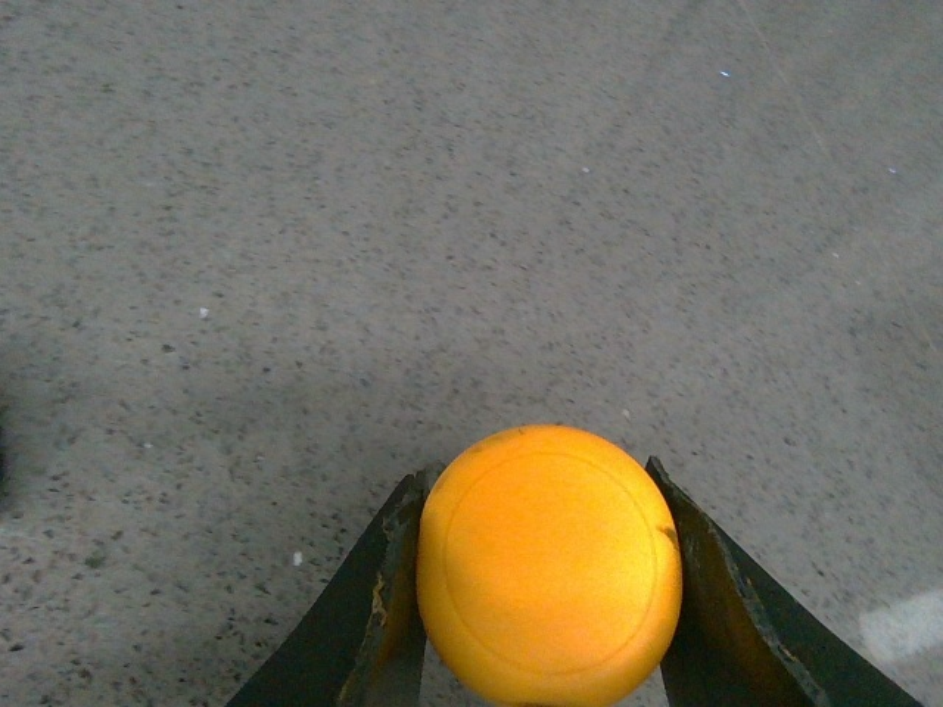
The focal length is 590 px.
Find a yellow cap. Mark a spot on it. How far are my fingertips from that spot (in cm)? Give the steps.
Where the fingertips would meet: at (522, 486), depth ≈ 10.2 cm
Yellow cap: at (548, 570), depth ≈ 7.5 cm
Ahead = object depth - fingertip depth = 7.5 - 10.2 = -2.7 cm
Right of the fingertips ≈ 0.1 cm
Down from the fingertips ≈ 0.5 cm
Straight-line distance = √(ahead² + right² + down²) = √((-2.7)² + 0.1² + 0.5²) = 2.7 cm
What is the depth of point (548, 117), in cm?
28.6
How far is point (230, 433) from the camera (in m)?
0.177
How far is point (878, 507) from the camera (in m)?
0.229
